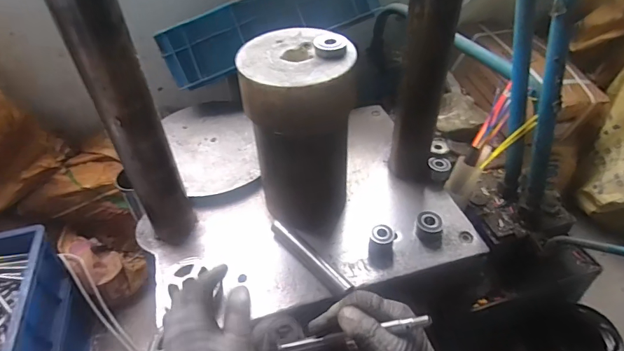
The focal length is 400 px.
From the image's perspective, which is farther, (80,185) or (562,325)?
(80,185)

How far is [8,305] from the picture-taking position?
806mm

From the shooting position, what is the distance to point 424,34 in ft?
1.671

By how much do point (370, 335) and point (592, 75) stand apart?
3.745 feet

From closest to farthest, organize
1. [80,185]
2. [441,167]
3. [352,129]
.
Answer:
[441,167] → [352,129] → [80,185]

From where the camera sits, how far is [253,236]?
0.626 meters

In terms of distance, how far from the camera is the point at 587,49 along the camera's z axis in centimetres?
110.6

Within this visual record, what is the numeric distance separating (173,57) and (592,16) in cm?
103.1

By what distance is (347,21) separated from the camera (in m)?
0.791

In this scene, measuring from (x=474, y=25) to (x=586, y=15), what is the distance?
0.877ft

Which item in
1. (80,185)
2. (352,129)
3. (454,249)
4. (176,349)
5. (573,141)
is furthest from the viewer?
(573,141)

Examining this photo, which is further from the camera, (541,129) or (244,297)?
(541,129)

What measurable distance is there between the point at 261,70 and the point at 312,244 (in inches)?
10.07

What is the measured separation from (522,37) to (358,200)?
347 mm

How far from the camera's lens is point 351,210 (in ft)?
2.143

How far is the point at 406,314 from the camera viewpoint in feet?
1.368

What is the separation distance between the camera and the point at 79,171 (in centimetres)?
98.4

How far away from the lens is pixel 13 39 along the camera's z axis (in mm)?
923

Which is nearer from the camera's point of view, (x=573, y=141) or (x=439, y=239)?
(x=439, y=239)

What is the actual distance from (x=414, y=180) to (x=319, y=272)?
0.239 m

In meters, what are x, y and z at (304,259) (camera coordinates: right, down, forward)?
(-0.011, 0.116, 0.568)

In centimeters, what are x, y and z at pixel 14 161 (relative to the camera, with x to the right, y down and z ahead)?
(-72.6, -3.5, 95.7)

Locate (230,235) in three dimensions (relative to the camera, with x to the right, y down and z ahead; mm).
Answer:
(-127, 91, 627)
